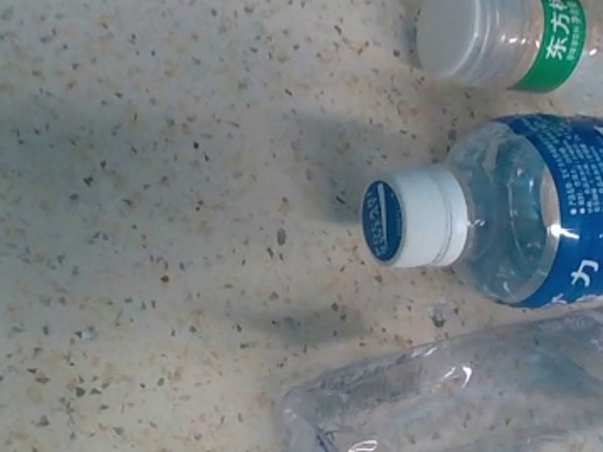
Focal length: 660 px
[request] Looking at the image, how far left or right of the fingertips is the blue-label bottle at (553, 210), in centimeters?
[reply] Right by 7.0 cm.
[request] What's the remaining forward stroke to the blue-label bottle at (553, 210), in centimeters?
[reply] Approx. 9.8 cm.
